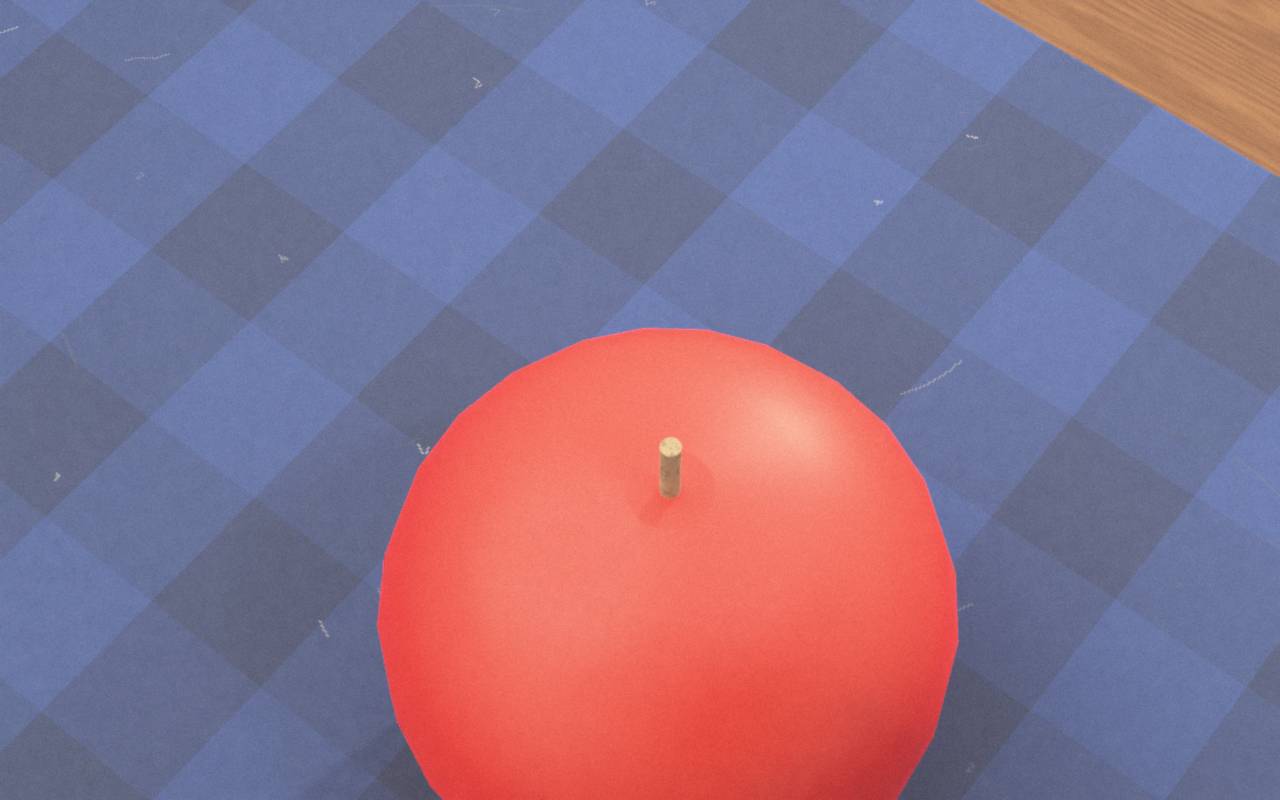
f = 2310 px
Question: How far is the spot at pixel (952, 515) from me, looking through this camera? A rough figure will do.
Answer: Approximately 35 cm.

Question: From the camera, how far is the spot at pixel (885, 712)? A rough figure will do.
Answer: It's roughly 27 cm from the lens.

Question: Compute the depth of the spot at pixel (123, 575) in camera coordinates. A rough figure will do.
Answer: 34 cm or so.

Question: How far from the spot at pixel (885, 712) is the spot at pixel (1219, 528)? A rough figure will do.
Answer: I'd say 9 cm.

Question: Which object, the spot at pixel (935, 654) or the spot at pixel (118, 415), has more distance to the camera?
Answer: That's the spot at pixel (118, 415).

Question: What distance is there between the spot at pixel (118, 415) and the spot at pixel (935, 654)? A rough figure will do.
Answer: It's about 14 cm.

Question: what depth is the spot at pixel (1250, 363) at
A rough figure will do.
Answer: Close to 36 cm.

